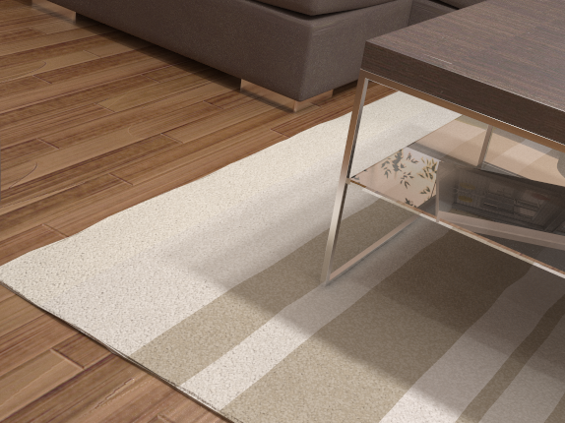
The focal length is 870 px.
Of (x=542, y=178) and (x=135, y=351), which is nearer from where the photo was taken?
(x=135, y=351)

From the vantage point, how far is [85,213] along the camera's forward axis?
6.71 feet

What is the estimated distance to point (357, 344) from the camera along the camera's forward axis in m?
1.73

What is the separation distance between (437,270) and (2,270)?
3.13 feet

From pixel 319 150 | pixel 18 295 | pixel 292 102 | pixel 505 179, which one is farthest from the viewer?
pixel 292 102

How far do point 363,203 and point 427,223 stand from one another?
0.58 ft

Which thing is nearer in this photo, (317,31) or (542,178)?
(542,178)

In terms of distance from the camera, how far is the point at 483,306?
6.29ft

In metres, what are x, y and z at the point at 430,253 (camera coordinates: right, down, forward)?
(0.36, 0.10, 2.09)

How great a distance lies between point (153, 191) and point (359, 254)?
0.54 metres

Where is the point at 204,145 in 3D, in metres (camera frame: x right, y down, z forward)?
(-0.22, -0.18, 2.46)

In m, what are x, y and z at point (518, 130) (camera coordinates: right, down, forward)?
(0.42, -0.14, 1.52)

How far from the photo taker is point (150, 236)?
1.98 meters

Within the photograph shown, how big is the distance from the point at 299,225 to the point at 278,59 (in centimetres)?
77

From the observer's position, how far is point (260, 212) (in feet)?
7.04

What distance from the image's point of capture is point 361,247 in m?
2.07

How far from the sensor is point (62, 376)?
1547 mm

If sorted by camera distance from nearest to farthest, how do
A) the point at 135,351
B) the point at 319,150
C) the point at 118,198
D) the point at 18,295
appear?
the point at 135,351 < the point at 18,295 < the point at 118,198 < the point at 319,150

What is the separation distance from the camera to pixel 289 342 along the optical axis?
67.1 inches

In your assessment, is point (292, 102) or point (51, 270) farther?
point (292, 102)

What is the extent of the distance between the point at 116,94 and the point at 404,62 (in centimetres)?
130

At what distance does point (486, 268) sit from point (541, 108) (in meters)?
0.66

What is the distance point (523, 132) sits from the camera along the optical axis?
4.97ft
